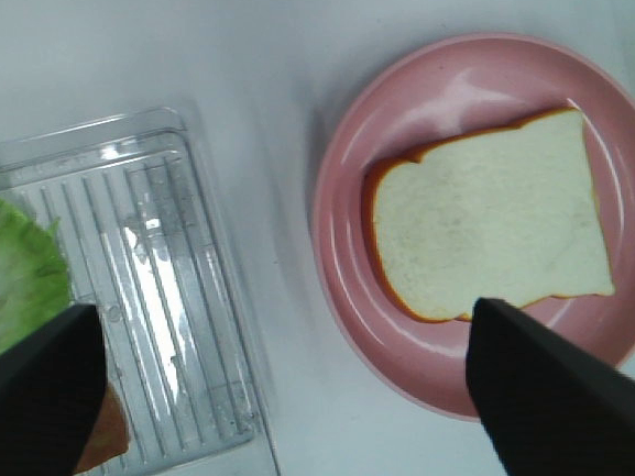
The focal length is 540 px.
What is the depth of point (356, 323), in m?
0.305
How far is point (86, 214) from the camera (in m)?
0.295
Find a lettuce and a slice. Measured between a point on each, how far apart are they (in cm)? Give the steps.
Lettuce: pixel (2, 280), depth ~ 27.2 cm
Slice: pixel (477, 214), depth ~ 29.8 cm
Gap in the image plane ~ 24.7 cm
Depth gap = 29.8 - 27.2 = 2.6 cm
Total distance = sqrt(gap in the image plane**2 + depth gap**2) = sqrt(24.7**2 + 2.6**2) = 24.8 cm
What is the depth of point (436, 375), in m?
0.316
